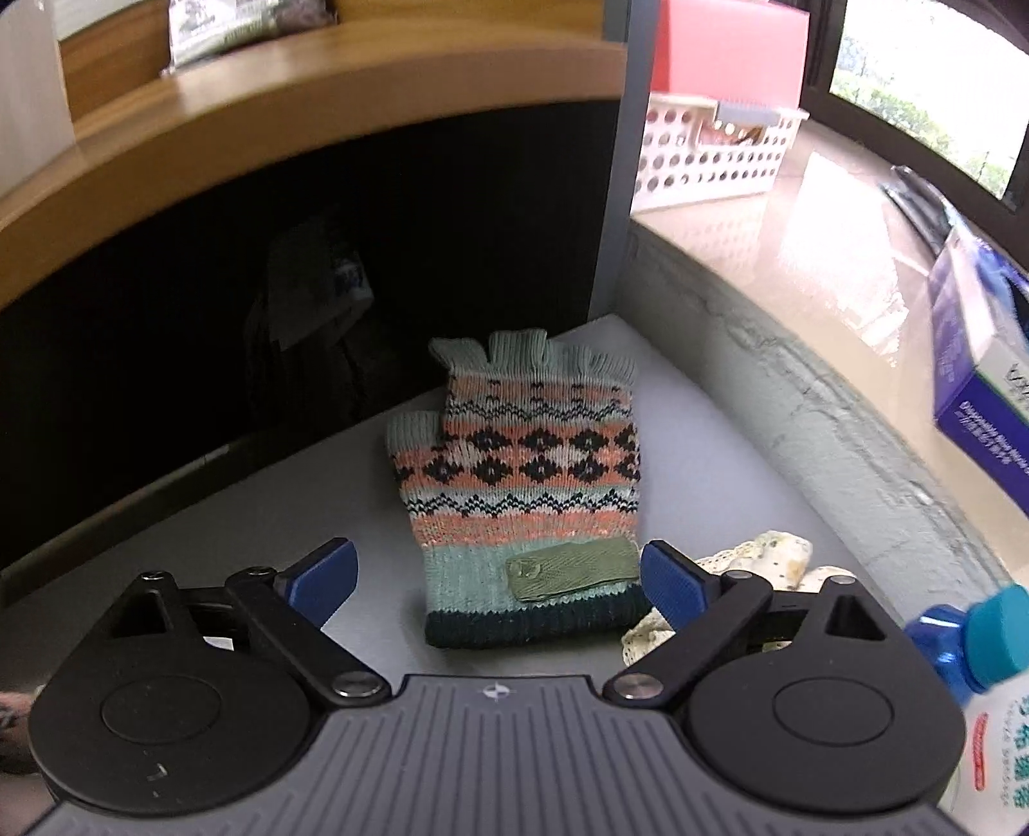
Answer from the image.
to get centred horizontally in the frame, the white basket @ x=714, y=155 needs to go left.
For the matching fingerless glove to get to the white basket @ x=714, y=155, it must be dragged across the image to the right.
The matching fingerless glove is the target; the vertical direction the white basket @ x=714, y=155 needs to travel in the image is down.
